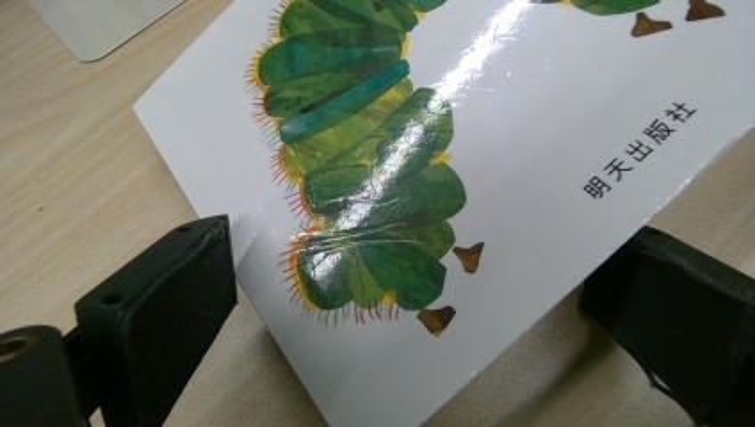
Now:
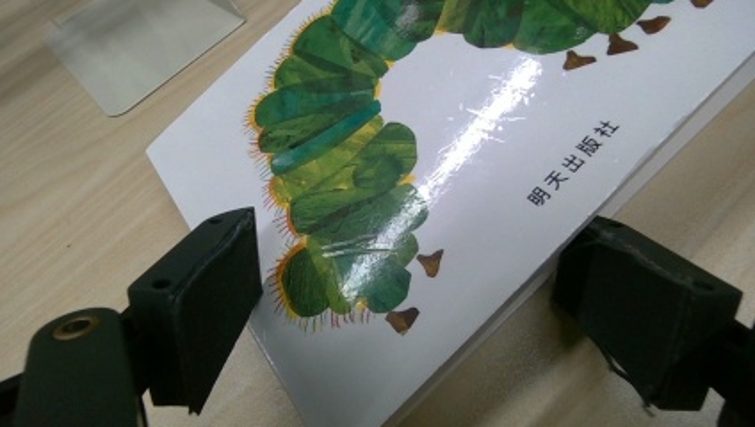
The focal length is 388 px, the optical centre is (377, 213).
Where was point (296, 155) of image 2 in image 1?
[309, 121]
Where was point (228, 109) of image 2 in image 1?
[231, 64]
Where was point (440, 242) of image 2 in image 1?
[480, 234]
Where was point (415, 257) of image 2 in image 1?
[451, 249]
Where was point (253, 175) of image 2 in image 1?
[259, 142]
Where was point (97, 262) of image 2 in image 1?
[76, 229]
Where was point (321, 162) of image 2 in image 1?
[339, 131]
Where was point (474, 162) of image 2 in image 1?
[518, 145]
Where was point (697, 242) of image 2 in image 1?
[725, 238]
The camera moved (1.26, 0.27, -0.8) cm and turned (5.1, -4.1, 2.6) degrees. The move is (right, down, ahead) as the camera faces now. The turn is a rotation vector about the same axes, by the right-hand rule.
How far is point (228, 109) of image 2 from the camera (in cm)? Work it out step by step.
Match in image 1: (231, 64)
Lens distortion: small
Corrected for the turn = (231, 64) rotated by (-5.1, 4.1, -2.6) degrees = (260, 111)
Parallax in x = 260 − 228 = 32 px
Pixels from centre = 260 − 377 = -117 px
Depth = (focal length × move right − pixels from centre × move ahead) / parallax = (388 × 1.26 − (-117) × (-0.8)) / 32 = (488.88 − 93.6) / 32 = 395.28 / 32 = 12.4 cm
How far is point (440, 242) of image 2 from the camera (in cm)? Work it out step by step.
Match in image 1: (480, 234)
Lens distortion: small
Corrected for the turn = (480, 234) rotated by (-5.1, 4.1, -2.6) degrees = (513, 264)
Parallax in x = 513 − 440 = 73 px
Pixels from centre = 513 − 377 = 136 px
Depth = (focal length × move right − pixels from centre × move ahead) / parallax = (388 × 1.26 − 136 × (-0.8)) / 73 = (488.88 − (-108.8)) / 73 = 597.68 / 73 = 8.2 cm
